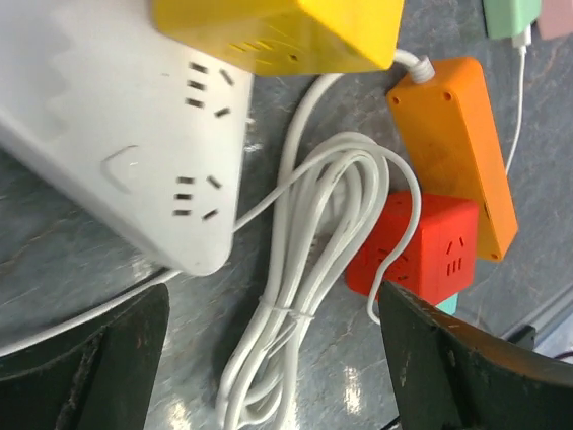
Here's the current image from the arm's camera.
Question: If the left and right halves of the photo were swapped, would the white power strip end up in the left half?
a) no
b) yes
Answer: a

Question: Sweeping the red cube-shaped socket block @ x=435, y=268 farther from the yellow cube adapter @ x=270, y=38: fingers go on which side of the red cube-shaped socket block @ x=435, y=268, right or left, in the camera view?
a) right
b) left
Answer: b

Question: Of the left or right border of the picture, which does the white power strip sit nearer to?
a) right
b) left
Answer: b

Question: Suppose someone mistakenly exchanged the positions of the red cube-shaped socket block @ x=435, y=268 and the yellow cube adapter. Would the red cube-shaped socket block @ x=435, y=268 end up on the left or right of the yellow cube adapter from this camera's view?
a) left
b) right
Answer: a

Question: If this image were a map with north pointing up, which of the red cube-shaped socket block @ x=435, y=268 or the yellow cube adapter would lie further north?
a) the yellow cube adapter
b) the red cube-shaped socket block
Answer: a

Question: Does a band rising from the image's bottom edge touch the red cube-shaped socket block @ x=435, y=268 before it touches the white power strip?
a) no
b) yes
Answer: b

